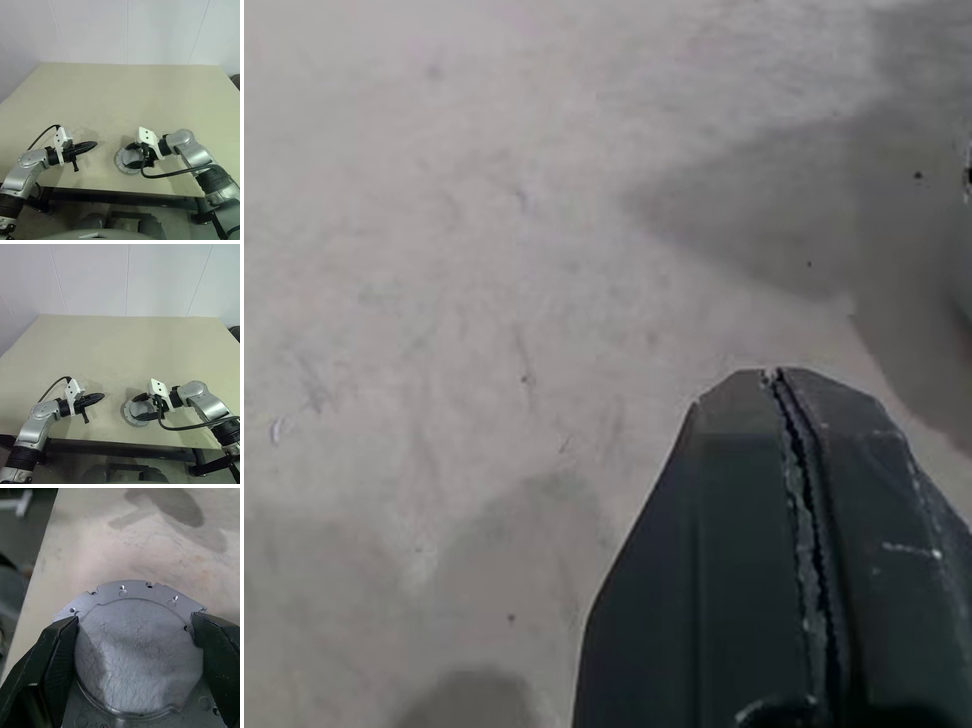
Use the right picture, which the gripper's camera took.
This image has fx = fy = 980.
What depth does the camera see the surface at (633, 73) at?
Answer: Looks like 0.256 m.
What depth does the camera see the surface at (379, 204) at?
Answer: Looks like 0.213 m.
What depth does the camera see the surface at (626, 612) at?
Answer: Looks like 0.068 m.
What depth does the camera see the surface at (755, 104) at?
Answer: Looks like 0.245 m.
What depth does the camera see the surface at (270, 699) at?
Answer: Looks like 0.131 m.
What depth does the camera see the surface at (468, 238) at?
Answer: Looks like 0.204 m.
